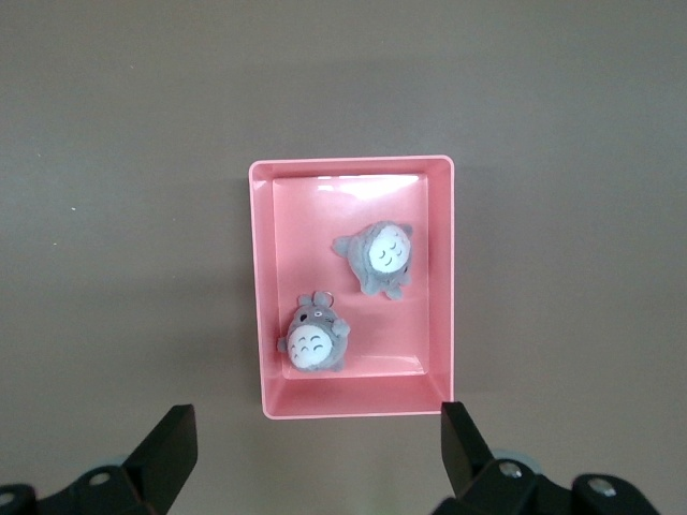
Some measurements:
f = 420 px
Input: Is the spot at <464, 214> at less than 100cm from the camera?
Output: yes
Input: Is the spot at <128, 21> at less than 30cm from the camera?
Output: no
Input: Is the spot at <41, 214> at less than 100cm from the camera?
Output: yes
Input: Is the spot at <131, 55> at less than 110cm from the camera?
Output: yes
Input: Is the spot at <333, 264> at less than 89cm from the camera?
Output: yes
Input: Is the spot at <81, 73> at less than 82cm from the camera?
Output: yes
